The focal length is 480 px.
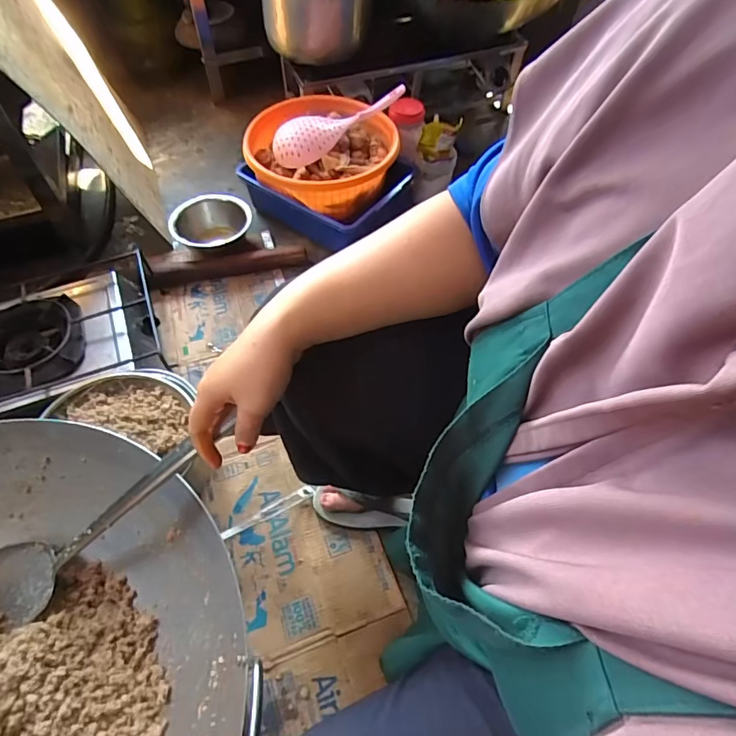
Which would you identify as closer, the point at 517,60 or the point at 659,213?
the point at 659,213

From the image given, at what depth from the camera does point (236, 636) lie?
49.2 cm

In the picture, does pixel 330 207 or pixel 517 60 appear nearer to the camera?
pixel 330 207

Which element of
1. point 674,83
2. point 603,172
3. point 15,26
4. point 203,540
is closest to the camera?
point 674,83

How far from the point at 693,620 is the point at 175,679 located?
593 millimetres

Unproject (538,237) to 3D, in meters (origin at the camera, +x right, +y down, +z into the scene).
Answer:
(0.092, -0.071, 0.266)

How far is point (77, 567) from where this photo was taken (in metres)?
0.611

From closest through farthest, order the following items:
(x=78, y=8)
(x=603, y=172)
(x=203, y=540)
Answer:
(x=603, y=172), (x=203, y=540), (x=78, y=8)

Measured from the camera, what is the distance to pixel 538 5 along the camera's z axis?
1.243 m

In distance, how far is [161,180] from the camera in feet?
4.339

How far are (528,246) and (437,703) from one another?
0.962ft

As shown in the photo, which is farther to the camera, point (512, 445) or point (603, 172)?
point (512, 445)

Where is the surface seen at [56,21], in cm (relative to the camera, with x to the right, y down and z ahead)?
(-73.8, -82.1, 109.0)

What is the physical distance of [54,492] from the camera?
618 millimetres

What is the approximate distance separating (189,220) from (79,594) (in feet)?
2.911

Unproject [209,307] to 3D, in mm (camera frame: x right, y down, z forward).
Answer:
(-366, -139, 1085)

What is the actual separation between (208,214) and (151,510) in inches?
32.57

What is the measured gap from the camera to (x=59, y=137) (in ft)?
3.931

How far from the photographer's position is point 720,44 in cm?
17.8

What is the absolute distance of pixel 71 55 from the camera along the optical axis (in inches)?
43.70

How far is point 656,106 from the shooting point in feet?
0.644

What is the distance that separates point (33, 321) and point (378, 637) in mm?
839

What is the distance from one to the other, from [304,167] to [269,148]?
155 millimetres
